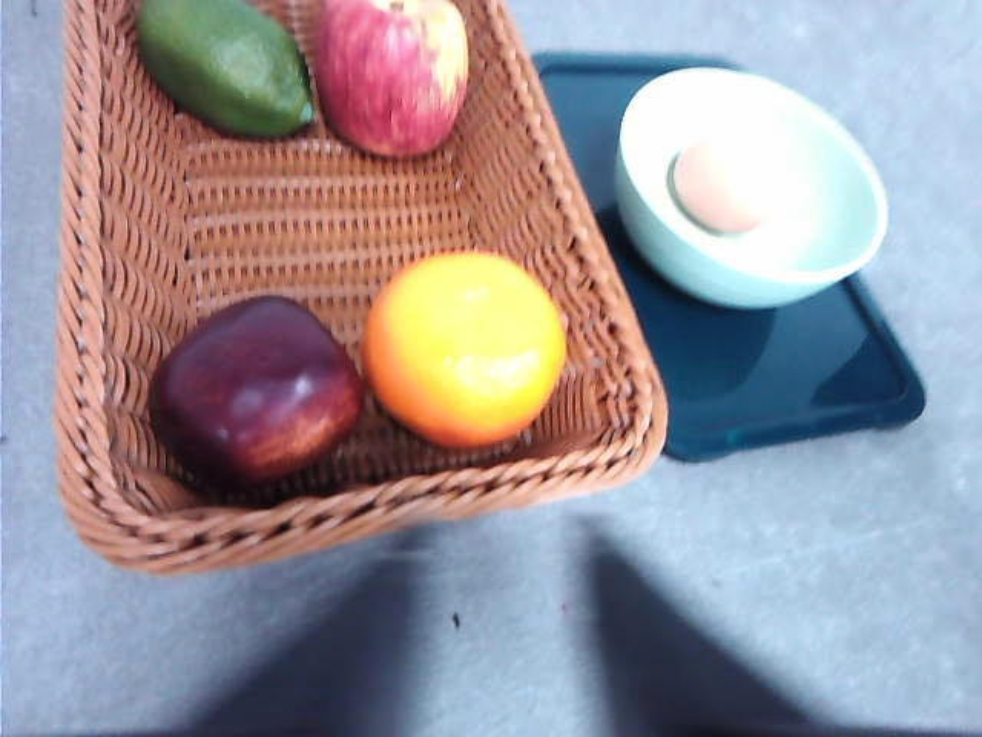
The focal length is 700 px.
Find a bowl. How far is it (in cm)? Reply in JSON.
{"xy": [826, 229], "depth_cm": 37.2}
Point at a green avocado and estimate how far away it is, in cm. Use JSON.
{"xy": [230, 65], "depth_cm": 30.1}
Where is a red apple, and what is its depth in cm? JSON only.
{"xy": [390, 54], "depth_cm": 29.9}
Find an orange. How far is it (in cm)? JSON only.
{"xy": [465, 338], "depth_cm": 24.0}
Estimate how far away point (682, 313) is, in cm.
36.4
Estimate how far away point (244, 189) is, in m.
0.33
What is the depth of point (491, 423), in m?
0.24
